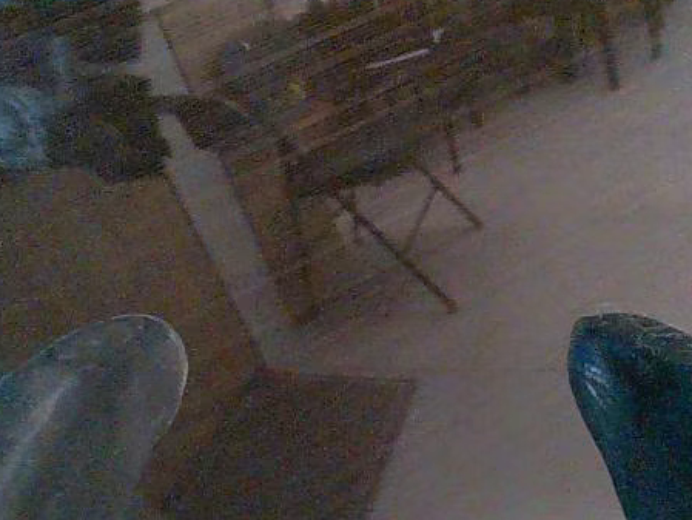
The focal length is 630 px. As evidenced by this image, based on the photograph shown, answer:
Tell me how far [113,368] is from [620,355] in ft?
0.23

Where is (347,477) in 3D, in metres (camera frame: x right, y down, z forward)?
(0.002, 0.318, 0.895)

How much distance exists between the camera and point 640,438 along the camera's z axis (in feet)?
0.26

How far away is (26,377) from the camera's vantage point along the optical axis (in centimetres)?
7.3

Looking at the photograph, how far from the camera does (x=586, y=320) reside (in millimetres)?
108

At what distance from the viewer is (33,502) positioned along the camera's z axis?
61 mm

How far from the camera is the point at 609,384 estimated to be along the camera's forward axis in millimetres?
90

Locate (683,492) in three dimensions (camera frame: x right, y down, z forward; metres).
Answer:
(0.039, 0.027, 0.071)

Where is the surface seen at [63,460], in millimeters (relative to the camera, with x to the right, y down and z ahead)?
(-31, 22, 67)

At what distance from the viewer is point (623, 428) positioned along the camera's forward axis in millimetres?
86

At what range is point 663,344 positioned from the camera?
0.08m

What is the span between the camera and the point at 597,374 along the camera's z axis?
95 millimetres

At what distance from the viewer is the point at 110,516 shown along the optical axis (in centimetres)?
7.6
